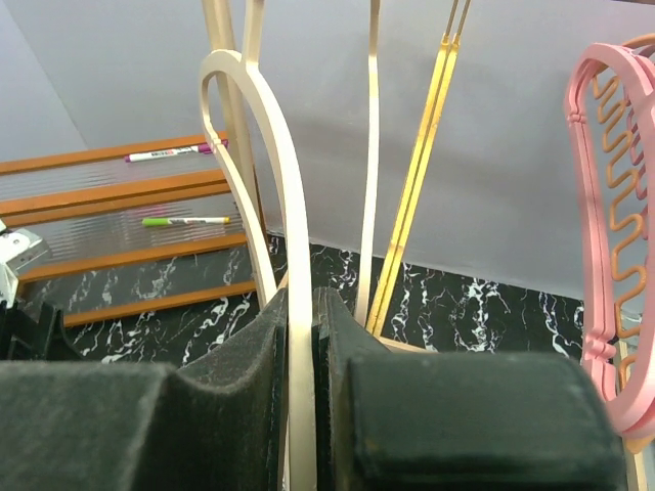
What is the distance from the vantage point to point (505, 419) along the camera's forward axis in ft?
0.10

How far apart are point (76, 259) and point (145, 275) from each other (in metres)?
0.17

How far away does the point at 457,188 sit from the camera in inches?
26.22

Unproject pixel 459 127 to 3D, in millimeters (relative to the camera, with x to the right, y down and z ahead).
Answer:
(192, -179, 590)

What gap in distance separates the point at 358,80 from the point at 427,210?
0.26 metres

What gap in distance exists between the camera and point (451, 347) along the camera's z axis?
2.288 feet

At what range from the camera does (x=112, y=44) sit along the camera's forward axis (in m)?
0.65

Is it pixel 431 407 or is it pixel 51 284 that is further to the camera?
pixel 51 284

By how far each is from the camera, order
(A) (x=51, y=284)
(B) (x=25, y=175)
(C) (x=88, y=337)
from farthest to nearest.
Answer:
(A) (x=51, y=284)
(C) (x=88, y=337)
(B) (x=25, y=175)

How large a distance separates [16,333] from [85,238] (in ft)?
0.91

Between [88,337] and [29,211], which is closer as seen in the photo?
[29,211]

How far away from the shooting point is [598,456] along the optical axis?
0.097 feet

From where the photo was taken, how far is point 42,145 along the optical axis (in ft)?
2.51

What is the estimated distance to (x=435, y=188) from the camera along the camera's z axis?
0.68m

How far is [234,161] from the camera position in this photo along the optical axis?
46.1cm

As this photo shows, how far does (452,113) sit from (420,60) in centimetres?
9.0

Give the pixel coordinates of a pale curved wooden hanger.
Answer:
[290, 205]

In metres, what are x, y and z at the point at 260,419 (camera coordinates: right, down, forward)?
(-0.011, 0.029, 0.067)
